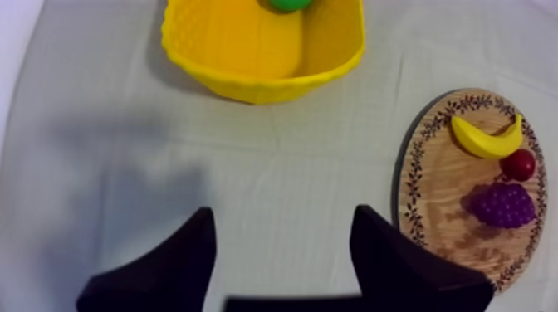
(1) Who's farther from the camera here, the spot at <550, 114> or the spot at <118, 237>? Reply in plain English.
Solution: Probably the spot at <550, 114>.
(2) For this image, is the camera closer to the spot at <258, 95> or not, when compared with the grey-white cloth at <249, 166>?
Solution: Yes
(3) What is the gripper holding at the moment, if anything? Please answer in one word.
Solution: Nothing
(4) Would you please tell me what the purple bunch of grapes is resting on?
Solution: A round wooden board
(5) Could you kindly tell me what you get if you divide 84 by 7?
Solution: It is 12
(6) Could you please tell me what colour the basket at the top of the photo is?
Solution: Bright yellow
